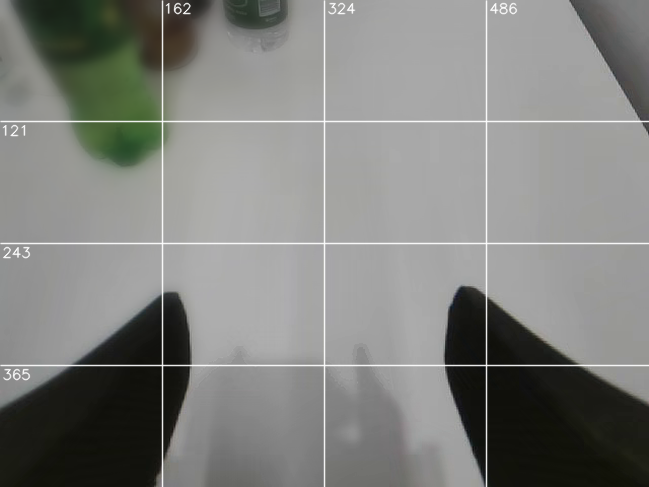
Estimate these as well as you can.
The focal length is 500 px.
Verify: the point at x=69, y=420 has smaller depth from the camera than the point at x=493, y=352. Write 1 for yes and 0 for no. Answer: 1
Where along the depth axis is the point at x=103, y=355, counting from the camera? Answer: 0.088 m.
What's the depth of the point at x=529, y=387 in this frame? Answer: 0.081 m.
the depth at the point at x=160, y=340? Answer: 0.099 m.
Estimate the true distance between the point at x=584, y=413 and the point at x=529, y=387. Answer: 0.011 m.
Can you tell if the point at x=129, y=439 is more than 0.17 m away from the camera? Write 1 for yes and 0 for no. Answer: 0
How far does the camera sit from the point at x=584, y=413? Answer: 0.070 m.
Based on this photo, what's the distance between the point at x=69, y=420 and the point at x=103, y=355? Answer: 0.019 m.
